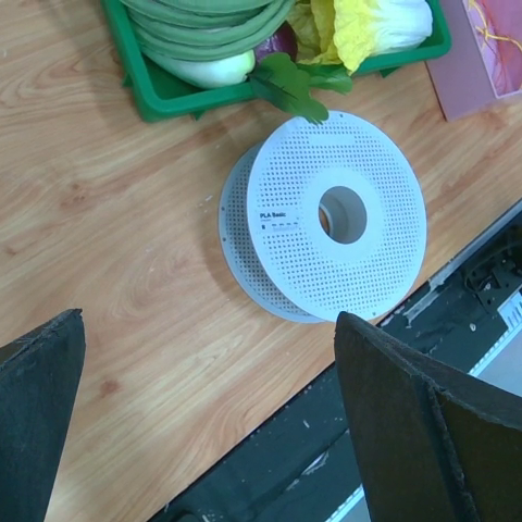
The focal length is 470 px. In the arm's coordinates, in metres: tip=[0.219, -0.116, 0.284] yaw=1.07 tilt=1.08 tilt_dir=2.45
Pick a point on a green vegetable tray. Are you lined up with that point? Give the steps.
Green vegetable tray: pixel (189, 98)
Spot straight below the gripper: (101, 331)
Gap right in the picture ≈ 0.056 m
Gap up in the picture ≈ 0.194 m
Picture right, in the arm's axes = (cos(yaw), sin(yaw)) = (cos(1.07), sin(1.07)) = (0.480, 0.877)
Picture up, in the arm's axes = (-sin(yaw), cos(yaw)) = (-0.877, 0.480)
Move = gap right × picture right + gap up × picture up = 0.056 × (0.480, 0.877) + 0.194 × (-0.877, 0.480) = (-0.143, 0.142) m
Target = tip + move = (0.219, -0.116) + (-0.143, 0.142) = (0.076, 0.026) m
Distance to move = √((-0.143)² + 0.142²) = 0.202 m
Lined up (within 0.02 m)? 0.202 ≥ 0.02, so no
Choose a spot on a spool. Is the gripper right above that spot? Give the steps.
Spool: pixel (349, 218)
Spot straight below the gripper: (101, 331)
Gap right in the picture ≈ 0.232 m
Gap up in the picture ≈ 0.115 m
Picture right, in the arm's axes = (cos(yaw), sin(yaw)) = (cos(1.07), sin(1.07)) = (0.480, 0.877)
Picture up, in the arm's axes = (-sin(yaw), cos(yaw)) = (-0.877, 0.480)
Move = gap right × picture right + gap up × picture up = 0.232 × (0.480, 0.877) + 0.115 × (-0.877, 0.480) = (0.011, 0.259) m
Target = tip + move = (0.219, -0.116) + (0.011, 0.259) = (0.230, 0.143) m
Distance to move = √(0.011² + 0.259²) = 0.259 m
Lined up (within 0.02 m)? 0.259 ≥ 0.02, so no
